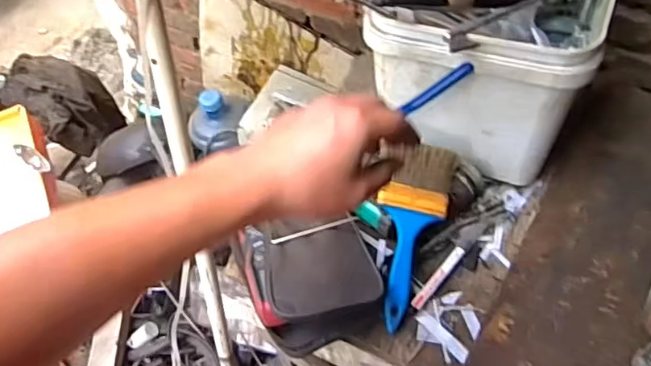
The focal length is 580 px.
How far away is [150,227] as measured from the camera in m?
0.320

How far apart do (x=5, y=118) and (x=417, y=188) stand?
0.987 metres

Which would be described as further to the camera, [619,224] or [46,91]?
[46,91]

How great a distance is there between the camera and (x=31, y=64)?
1.466 m

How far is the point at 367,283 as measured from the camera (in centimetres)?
55.8

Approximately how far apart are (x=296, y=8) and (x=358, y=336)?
714 millimetres

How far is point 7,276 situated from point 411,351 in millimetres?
392

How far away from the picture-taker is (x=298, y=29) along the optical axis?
1.126 m

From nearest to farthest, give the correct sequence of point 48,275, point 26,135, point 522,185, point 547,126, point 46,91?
point 48,275 < point 547,126 < point 522,185 < point 26,135 < point 46,91

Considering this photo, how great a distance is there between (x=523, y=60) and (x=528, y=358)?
0.275 m

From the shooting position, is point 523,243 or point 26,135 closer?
point 523,243

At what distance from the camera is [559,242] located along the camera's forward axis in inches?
23.58

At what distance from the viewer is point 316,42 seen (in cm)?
112.4

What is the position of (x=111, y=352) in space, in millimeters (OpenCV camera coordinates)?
(-453, 359, 1227)

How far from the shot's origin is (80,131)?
1.554 meters

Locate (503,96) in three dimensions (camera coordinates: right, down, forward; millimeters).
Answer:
(170, -83, 552)

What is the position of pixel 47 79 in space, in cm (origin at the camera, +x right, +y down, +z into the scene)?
(-71.3, -26.6, 148.8)

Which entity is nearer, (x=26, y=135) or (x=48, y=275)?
(x=48, y=275)

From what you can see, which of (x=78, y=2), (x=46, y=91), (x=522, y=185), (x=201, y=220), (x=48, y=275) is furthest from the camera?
(x=78, y=2)

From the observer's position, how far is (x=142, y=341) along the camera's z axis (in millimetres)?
1251

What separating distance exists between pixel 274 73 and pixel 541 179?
2.343 feet

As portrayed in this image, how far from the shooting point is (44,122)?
4.965 feet

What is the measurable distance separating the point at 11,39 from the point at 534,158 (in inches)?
90.94
